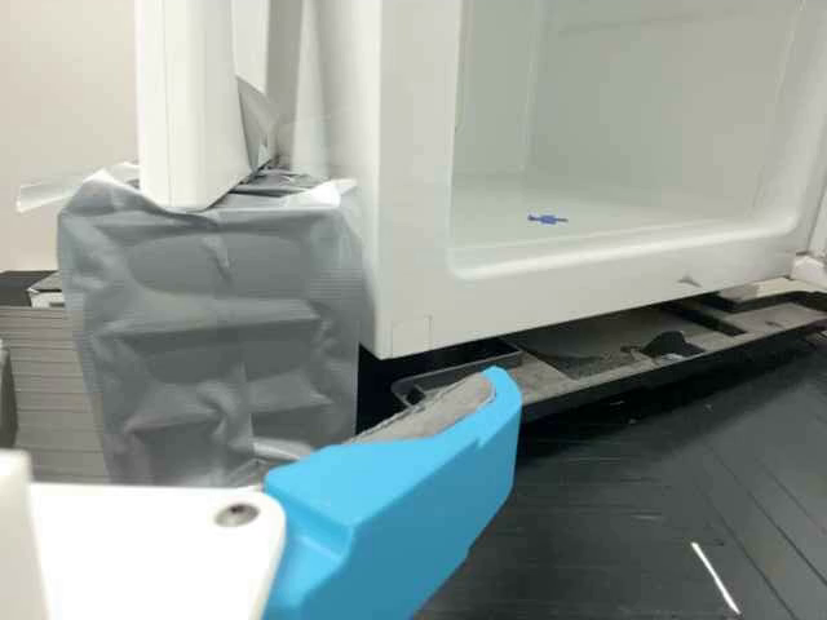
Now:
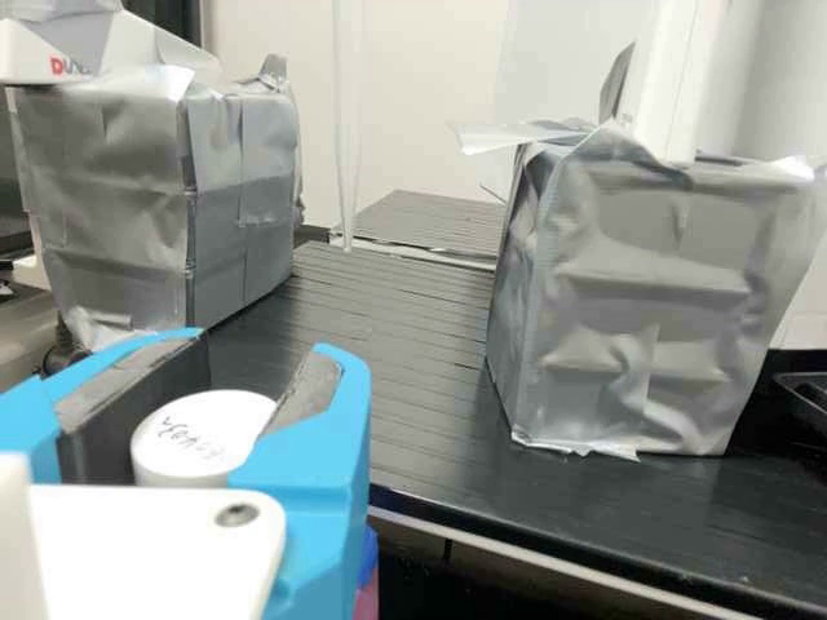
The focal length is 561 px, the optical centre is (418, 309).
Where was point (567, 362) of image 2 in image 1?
[154, 422]
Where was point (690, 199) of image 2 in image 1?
[223, 239]
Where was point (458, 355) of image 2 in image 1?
hidden
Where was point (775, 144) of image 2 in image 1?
[345, 165]
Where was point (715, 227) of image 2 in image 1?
[260, 263]
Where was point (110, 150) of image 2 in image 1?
out of view
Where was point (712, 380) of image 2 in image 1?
[316, 405]
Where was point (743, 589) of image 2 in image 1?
out of view
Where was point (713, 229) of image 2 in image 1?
[259, 264]
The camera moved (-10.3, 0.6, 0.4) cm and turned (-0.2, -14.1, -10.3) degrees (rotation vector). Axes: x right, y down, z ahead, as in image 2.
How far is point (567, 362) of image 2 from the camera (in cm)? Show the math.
Match in image 1: (154, 422)
Lens distortion: small
Without the rotation = (154, 422) rotated by (0.2, 14.1, 10.3) degrees = (293, 378)
Parallax in x = 293 - 567 = -274 px
Pixels from centre = 293 - 418 = -125 px
Depth = (focal length * move right - pixels from centre * move ahead) / parallax = (561 * (-10.3) - (-125) * 0.4) / (-274) = (-5778.3 - (-50)) / (-274) = -5728.3 / (-274) = 20.9 cm
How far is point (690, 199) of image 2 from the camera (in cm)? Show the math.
Match in image 1: (223, 239)
Lens distortion: small
Without the rotation = (223, 239) rotated by (0.2, 14.1, 10.3) degrees = (382, 220)
Parallax in x = 382 - 690 = -308 px
Pixels from centre = 382 - 418 = -36 px
Depth = (focal length * move right - pixels from centre * move ahead) / parallax = (561 * (-10.3) - (-36) * 0.4) / (-308) = (-5778.3 - (-14.4)) / (-308) = -5763.9 / (-308) = 18.7 cm
